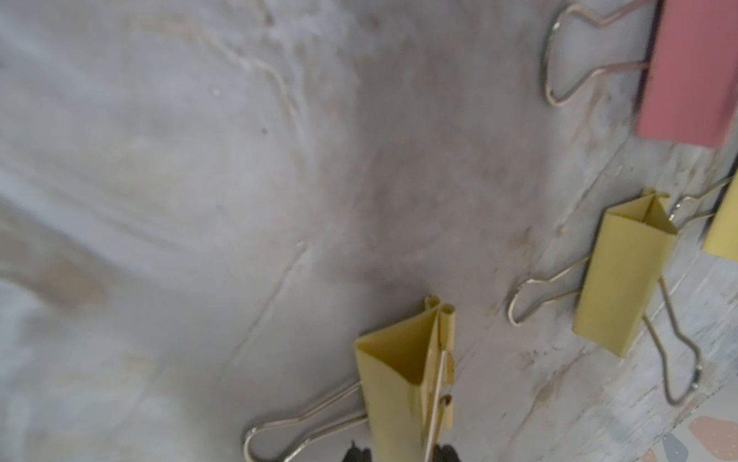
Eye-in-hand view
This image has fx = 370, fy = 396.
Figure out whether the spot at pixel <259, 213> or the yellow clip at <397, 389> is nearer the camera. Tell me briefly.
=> Should be the spot at pixel <259, 213>.
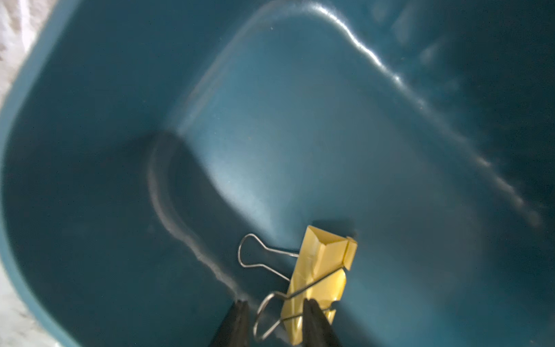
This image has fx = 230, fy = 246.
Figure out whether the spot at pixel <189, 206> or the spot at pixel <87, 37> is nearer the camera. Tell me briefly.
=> Should be the spot at pixel <87, 37>.
